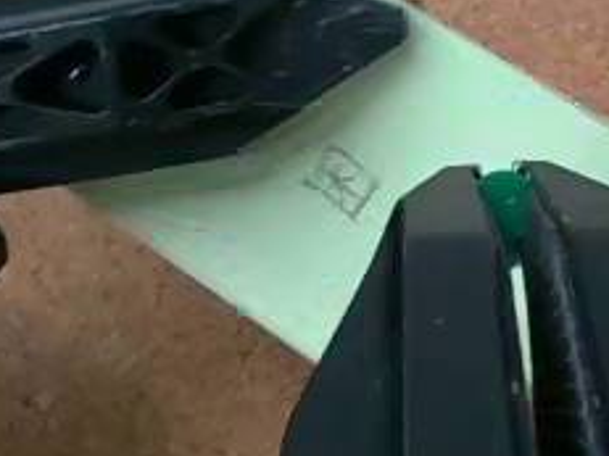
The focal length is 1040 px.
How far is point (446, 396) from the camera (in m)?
0.065
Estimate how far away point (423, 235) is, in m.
0.081
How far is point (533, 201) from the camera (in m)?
0.088
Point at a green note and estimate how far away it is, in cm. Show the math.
Pixel: (433, 133)
Edges: (263, 324), (445, 28)
Apparent span = sqrt((445 - 263)**2 + (324 - 28)**2) = 347 px
Real span ~ 4.7 cm
Distance from the camera = focal length * real span / apparent span = 1040 * 4.7 / 347 = 14.1 cm
